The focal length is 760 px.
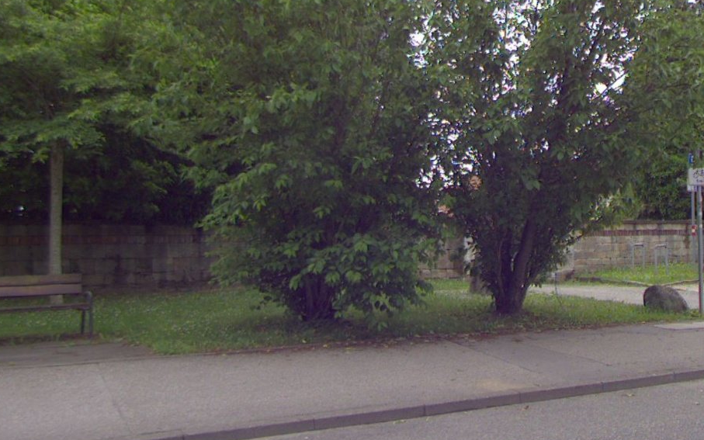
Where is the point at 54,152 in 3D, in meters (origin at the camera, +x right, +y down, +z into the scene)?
(-4.57, -1.03, 12.64)

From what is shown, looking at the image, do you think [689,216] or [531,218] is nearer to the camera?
[531,218]

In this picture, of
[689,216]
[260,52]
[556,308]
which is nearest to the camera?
[260,52]

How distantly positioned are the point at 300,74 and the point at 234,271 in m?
2.50

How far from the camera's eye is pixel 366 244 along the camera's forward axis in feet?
30.5

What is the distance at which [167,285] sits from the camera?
15827mm

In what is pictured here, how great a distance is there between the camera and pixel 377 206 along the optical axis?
9.99 m

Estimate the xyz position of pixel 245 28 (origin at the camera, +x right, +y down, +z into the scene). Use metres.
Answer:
(-1.20, -2.12, 8.99)

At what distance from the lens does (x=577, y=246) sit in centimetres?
2097

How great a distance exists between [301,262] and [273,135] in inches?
58.0

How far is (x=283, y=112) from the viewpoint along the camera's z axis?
862cm

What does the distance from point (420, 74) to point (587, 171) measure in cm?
256

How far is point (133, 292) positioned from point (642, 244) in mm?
14868

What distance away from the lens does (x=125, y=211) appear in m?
15.8

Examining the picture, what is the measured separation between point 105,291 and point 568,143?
8970mm

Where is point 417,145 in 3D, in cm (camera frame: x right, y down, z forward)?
(85, -91, 965)

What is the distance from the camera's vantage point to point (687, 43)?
34.2ft

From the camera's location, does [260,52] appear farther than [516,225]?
No

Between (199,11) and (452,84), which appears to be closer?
(199,11)

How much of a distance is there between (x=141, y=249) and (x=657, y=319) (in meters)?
9.86

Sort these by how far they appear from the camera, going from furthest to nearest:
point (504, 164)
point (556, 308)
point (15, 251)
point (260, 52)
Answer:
1. point (15, 251)
2. point (556, 308)
3. point (504, 164)
4. point (260, 52)

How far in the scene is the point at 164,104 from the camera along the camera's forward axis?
35.4 feet

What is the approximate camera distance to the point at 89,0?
14037 mm
